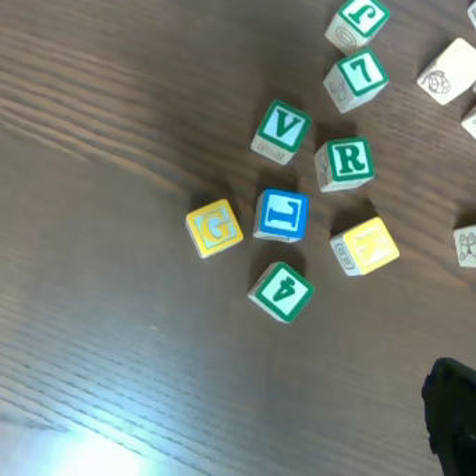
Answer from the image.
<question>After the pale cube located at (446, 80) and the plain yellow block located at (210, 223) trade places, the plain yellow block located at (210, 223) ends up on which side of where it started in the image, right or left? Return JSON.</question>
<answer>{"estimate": "right"}</answer>
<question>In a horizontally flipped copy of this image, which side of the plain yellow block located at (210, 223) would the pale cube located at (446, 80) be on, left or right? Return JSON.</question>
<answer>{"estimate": "left"}</answer>
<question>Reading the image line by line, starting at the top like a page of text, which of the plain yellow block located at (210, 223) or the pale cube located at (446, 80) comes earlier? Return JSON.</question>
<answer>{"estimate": "the pale cube"}</answer>
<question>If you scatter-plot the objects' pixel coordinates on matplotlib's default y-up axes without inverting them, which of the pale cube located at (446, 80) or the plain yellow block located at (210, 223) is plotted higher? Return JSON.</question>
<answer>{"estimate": "the plain yellow block"}</answer>
